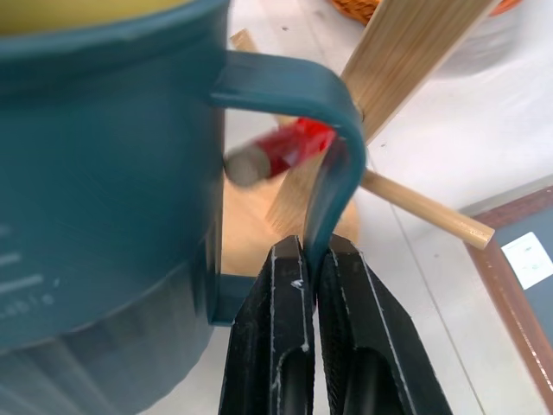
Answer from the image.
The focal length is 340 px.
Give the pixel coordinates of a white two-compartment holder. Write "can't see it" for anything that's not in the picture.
can't see it

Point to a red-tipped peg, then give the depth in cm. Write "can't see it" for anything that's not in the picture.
(277, 150), 8 cm

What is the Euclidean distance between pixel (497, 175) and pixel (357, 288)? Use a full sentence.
The estimated distance from pixel (357, 288) to pixel (497, 175) is 28 cm.

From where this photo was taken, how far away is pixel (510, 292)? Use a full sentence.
The scene depth at pixel (510, 292) is 24 cm.

